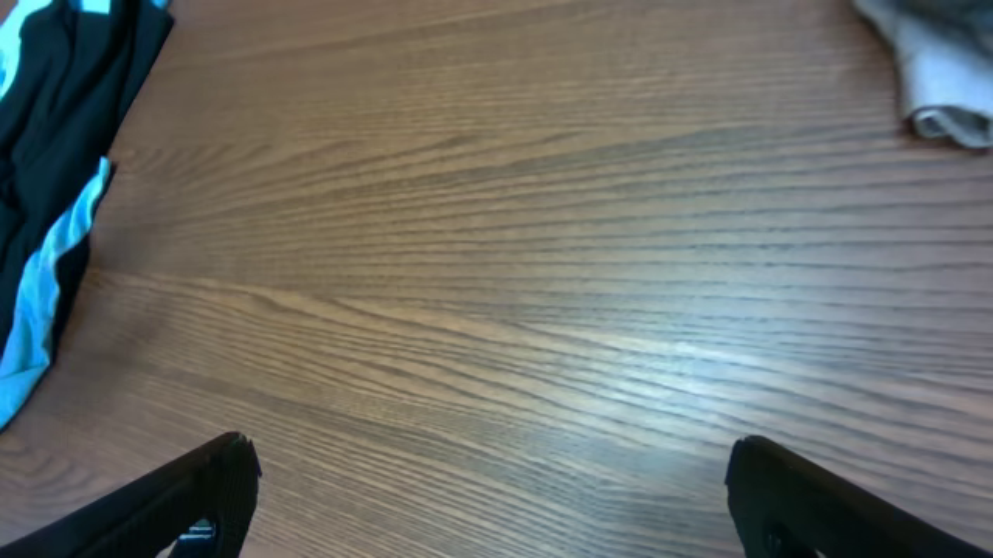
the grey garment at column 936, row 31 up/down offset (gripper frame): 8 centimetres up.
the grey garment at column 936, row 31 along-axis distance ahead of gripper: 17 centimetres.
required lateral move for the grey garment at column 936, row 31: Right.
